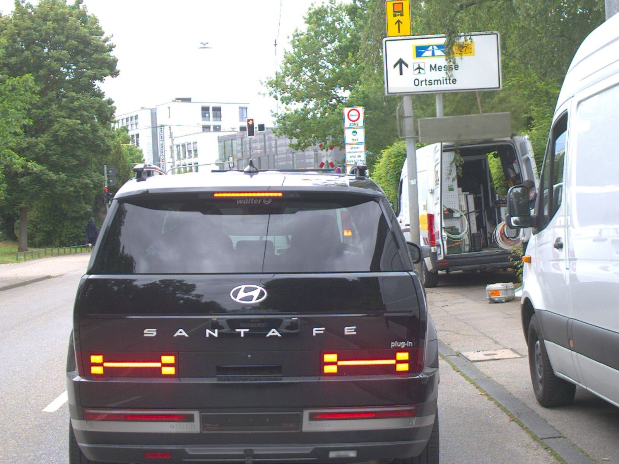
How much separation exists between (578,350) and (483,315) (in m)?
9.50

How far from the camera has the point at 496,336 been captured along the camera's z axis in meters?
15.3

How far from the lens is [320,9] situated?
62.7 meters

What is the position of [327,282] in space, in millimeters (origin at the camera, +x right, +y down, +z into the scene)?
(79, 227, 5969)

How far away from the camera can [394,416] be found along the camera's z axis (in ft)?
19.7

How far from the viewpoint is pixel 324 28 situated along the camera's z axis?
6121 cm

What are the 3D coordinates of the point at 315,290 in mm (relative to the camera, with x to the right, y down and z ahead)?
(30, 268, 6043)

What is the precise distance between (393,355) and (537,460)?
245 centimetres

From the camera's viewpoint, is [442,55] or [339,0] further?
[339,0]

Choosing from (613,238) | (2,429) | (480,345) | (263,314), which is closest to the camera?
(263,314)

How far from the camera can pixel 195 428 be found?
19.5 feet

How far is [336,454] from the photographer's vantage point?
6005 mm

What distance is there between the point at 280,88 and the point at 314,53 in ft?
7.98

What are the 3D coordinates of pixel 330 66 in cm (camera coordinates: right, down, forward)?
(101, -787, 6326)

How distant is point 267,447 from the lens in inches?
244

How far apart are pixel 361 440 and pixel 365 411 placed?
13 cm

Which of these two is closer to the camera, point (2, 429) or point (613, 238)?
point (613, 238)

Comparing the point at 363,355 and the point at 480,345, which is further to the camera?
the point at 480,345

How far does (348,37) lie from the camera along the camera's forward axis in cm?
6520

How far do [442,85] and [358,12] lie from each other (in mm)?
43067

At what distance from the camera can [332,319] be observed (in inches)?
236

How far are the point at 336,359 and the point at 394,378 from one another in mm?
280

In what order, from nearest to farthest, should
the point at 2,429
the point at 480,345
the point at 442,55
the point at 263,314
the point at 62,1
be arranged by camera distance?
1. the point at 263,314
2. the point at 2,429
3. the point at 480,345
4. the point at 442,55
5. the point at 62,1
